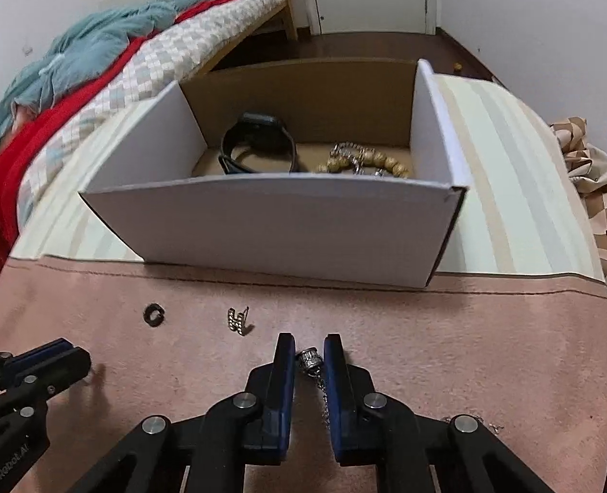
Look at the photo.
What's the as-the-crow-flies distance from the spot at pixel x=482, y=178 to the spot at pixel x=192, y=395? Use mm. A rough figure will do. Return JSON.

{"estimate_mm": 226}

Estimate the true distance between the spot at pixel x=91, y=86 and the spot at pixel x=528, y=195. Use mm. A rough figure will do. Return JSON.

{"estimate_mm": 716}

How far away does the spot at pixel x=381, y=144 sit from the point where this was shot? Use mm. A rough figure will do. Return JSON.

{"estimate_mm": 207}

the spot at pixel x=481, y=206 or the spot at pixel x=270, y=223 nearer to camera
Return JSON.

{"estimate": "spot at pixel x=270, y=223"}

